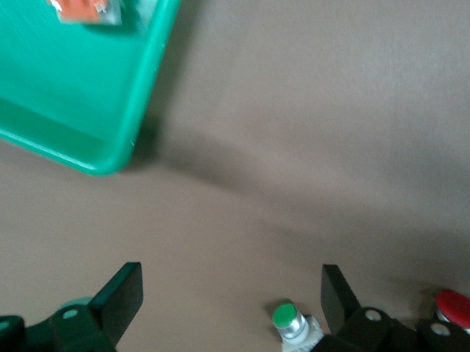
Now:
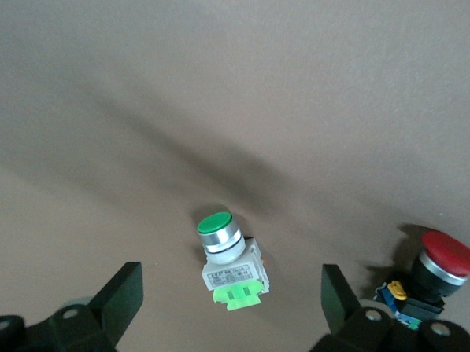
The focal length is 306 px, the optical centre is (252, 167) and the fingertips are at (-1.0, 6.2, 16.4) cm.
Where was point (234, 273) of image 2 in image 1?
[306, 349]
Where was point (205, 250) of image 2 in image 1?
[282, 335]
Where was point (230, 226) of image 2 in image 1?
[297, 316]
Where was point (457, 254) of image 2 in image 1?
[463, 311]
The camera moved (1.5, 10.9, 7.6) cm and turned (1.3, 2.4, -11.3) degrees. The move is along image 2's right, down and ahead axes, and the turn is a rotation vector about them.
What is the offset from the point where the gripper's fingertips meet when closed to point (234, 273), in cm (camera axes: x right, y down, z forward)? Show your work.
In image 1: (306, 349)
Lens distortion: small
Without the rotation = (306, 349) rotated by (-1.3, -2.4, 11.3) degrees = (256, 364)
Disparity in y = 364 - 273 = 91 px
Pixels from centre = 364 - 167 = 197 px
Depth = (focal length × move down - pixels from centre × move ahead) / disparity = (306 × 10.9 - 197 × 7.6) / 91 = (3335.4 - 1497.2) / 91 = 1838.2 / 91 = 20.2 cm
Right of the camera = (x - centre x) × depth / focal length = (234 - 252) × 20.2 / 306 = -1.2 cm
Down from the camera = (y - centre y) × depth / focal length = (273 - 167) × 20.2 / 306 = 7.0 cm
Offset = (right, down, depth) - fingertips = (-1.2, 7.0, 20.2) - (-1.0, 6.2, 16.4) = (-0.2, 0.8, 3.8) cm
Would closing now pinch that exact spot? no
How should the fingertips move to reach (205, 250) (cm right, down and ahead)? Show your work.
In image 1: (282, 335)
Lens distortion: small
Without the rotation = (282, 335) rotated by (-1.3, -2.4, 11.3) degrees = (235, 345)
Disparity in y = 345 - 250 = 95 px
Pixels from centre = 345 - 167 = 178 px
Depth = (focal length × move down - pixels from centre × move ahead) / disparity = (306 × 10.9 - 178 × 7.6) / 95 = (3335.4 - 1352.8) / 95 = 1982.6 / 95 = 20.9 cm
Right of the camera = (x - centre x) × depth / focal length = (205 - 252) × 20.9 / 306 = -3.2 cm
Down from the camera = (y - centre y) × depth / focal length = (250 - 167) × 20.9 / 306 = 5.7 cm
Offset = (right, down, depth) - fingertips = (-3.2, 5.7, 20.9) - (-1.0, 6.2, 16.4) = (-2.2, -0.5, 4.5) cm
Would closing now pinch that exact spot? no
